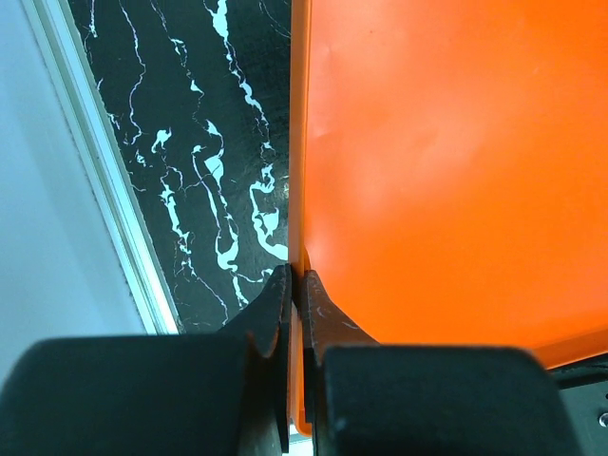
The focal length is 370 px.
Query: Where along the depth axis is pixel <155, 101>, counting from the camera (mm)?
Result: 290 mm.
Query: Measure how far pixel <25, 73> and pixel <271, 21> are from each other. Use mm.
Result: 206 mm.
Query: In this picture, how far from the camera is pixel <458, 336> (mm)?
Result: 223 mm.
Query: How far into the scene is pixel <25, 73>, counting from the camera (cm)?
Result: 30 cm.
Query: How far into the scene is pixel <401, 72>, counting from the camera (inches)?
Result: 6 in.
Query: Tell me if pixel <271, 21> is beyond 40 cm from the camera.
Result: Nope.
